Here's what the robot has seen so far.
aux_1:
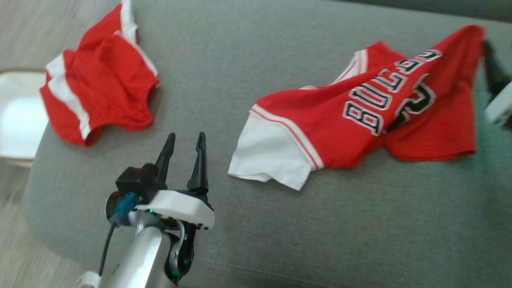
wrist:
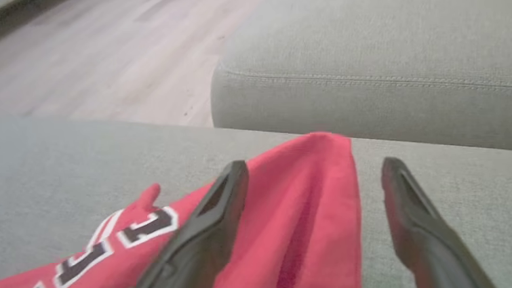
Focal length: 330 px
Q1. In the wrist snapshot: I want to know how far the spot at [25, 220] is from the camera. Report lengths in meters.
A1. 0.308m.

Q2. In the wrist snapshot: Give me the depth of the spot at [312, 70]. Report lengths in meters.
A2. 0.458m.

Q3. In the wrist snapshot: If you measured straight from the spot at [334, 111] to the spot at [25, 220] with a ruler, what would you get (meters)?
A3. 0.347m.

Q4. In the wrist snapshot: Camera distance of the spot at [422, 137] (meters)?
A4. 0.408m.

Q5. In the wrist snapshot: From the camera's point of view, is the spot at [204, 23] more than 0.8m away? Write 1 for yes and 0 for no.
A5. 1

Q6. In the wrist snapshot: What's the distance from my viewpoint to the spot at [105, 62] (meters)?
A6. 1.482m.

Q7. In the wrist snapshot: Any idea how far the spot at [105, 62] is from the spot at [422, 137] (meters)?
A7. 1.395m.

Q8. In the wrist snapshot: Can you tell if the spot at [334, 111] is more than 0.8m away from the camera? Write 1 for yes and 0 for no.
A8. 0

